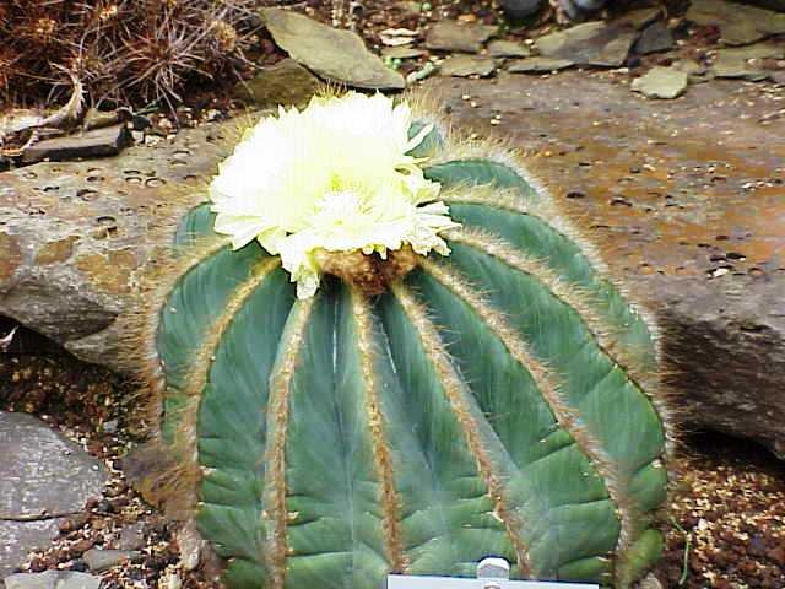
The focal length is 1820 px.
Input: I'd like the distance from the camera to the flower center at (337, 209). Roughly is fine.
Output: 97 cm.
Input: What's the actual width across the blue-green cactus body? Roughly is fine.
Output: 27 cm.
